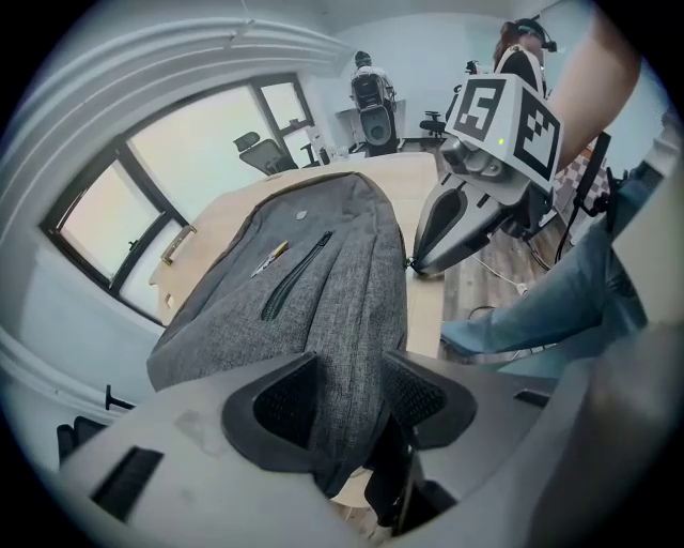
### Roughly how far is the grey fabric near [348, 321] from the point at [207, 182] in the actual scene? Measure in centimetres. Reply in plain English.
Measured point to point, the grey fabric near [348, 321] and the point at [207, 182] are 197.4 centimetres apart.

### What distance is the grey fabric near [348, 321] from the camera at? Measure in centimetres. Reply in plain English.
In this image, the depth of the grey fabric near [348, 321] is roughly 10.8 centimetres.

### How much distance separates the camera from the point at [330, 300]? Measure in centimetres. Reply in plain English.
The camera sees the point at [330, 300] at a depth of 12.0 centimetres.

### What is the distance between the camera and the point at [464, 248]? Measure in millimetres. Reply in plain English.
The point at [464, 248] lies at roughly 128 millimetres from the camera.

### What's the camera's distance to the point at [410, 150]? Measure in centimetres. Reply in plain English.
In camera coordinates, the point at [410, 150] has a depth of 233.0 centimetres.

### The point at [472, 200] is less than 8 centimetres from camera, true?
No.

